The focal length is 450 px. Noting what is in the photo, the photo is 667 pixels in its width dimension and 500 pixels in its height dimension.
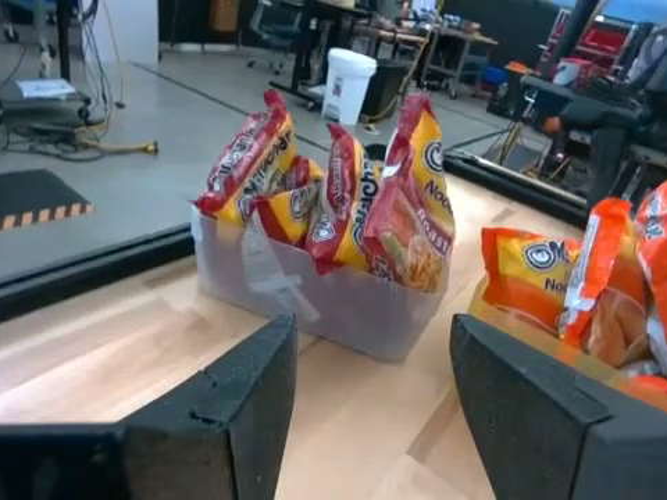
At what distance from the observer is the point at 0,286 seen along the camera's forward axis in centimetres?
27.5

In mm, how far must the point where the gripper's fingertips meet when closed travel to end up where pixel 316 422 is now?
171

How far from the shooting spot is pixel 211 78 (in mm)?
4590

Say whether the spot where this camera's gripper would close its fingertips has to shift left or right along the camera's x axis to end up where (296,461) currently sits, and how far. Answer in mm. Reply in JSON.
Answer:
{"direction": "left", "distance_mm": 30}

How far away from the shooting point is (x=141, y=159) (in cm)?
257.5

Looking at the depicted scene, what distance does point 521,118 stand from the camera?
1.20 meters

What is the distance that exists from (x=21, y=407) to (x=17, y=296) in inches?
3.09

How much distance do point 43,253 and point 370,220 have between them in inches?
70.47

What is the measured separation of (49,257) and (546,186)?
167.8 cm

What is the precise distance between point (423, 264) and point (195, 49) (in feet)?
19.64

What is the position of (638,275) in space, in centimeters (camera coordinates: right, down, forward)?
(18.4, 1.6, 26.8)

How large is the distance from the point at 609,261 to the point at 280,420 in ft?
0.85

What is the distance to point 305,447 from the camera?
0.801 feet

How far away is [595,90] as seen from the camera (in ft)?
3.29

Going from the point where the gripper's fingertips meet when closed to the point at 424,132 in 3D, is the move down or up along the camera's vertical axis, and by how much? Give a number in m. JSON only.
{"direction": "up", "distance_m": 0.091}

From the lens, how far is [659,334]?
25.3cm

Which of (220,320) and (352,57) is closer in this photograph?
(220,320)

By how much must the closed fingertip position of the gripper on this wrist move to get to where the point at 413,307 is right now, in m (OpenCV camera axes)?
(0.041, 0.017, 0.181)

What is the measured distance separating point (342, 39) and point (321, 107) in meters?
0.76

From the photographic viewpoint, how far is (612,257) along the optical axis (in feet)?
0.90

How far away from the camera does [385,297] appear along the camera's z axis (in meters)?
0.29

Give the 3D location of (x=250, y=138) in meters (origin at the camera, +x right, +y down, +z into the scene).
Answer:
(-0.062, -0.084, 0.341)

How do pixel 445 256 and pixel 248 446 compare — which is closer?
pixel 248 446

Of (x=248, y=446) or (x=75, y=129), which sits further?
(x=75, y=129)

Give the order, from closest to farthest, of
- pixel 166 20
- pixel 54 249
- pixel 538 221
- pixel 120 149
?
pixel 538 221 → pixel 54 249 → pixel 120 149 → pixel 166 20

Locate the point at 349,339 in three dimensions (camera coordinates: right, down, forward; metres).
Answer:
(0.011, 0.062, 0.313)

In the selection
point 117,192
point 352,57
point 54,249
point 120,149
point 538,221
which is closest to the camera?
point 538,221
